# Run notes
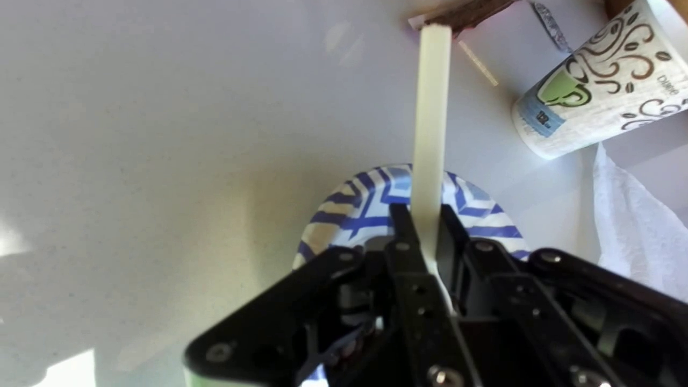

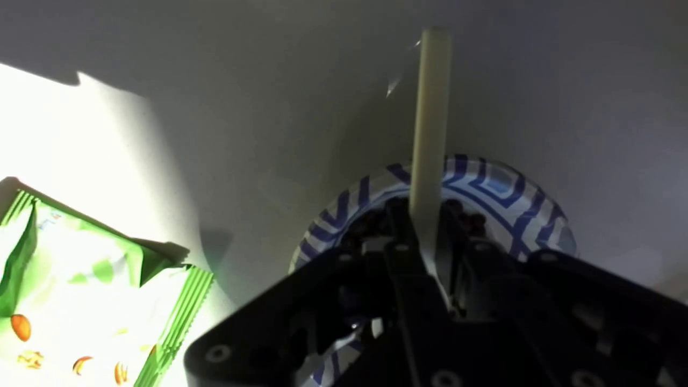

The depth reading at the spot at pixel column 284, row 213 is 21.5cm.
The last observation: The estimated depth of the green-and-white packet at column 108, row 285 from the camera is 21.0cm.
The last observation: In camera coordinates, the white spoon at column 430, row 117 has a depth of 14.9cm.
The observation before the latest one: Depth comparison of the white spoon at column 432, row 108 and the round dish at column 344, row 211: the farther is the round dish.
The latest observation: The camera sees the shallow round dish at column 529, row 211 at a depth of 18.1cm.
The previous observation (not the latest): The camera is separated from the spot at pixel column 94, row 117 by 15.8cm.
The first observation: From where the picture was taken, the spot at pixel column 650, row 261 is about 36.0cm away.
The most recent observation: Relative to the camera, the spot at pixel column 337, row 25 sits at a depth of 19.0cm.
